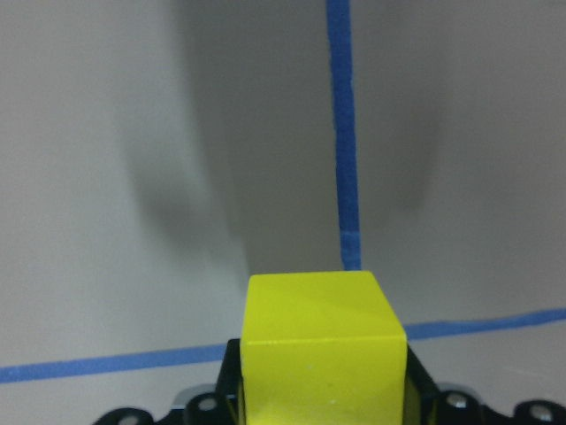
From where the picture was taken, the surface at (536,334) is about 223 mm away.
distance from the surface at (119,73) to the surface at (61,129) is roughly 37 mm
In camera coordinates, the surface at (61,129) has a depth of 183 mm.
